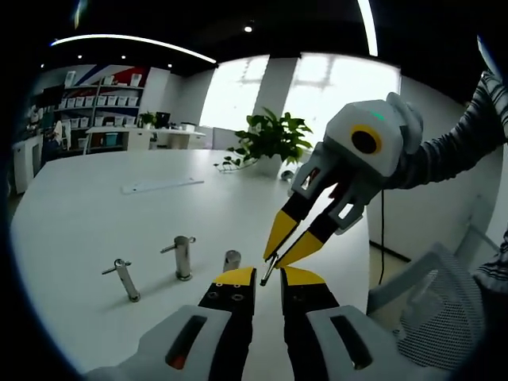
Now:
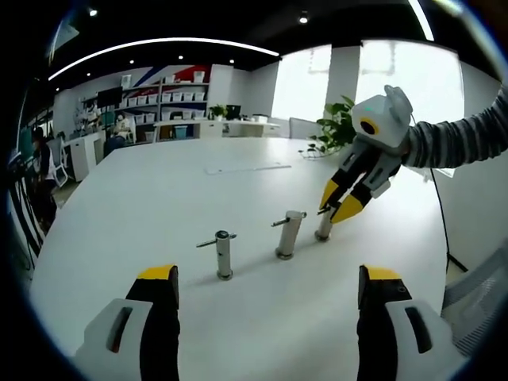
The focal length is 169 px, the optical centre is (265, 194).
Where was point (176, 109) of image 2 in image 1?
[109, 114]
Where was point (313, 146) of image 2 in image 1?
[228, 159]
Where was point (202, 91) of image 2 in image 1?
[135, 96]
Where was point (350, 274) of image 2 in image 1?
hidden
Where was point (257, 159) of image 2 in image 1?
[172, 174]
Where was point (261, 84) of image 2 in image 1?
[193, 91]
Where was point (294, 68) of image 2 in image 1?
[228, 77]
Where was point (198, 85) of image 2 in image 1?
[133, 89]
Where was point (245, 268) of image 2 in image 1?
[151, 290]
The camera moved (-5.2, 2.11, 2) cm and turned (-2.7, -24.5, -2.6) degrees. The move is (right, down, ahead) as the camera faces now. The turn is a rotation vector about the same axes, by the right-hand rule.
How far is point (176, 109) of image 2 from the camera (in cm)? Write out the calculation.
In image 1: (109, 114)
Lens distortion: too large to triangulate
Estimated depth ~ 403.3 cm
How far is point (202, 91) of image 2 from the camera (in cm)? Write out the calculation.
In image 1: (135, 96)
Lens distortion: too large to triangulate
Estimated depth ~ 422.2 cm
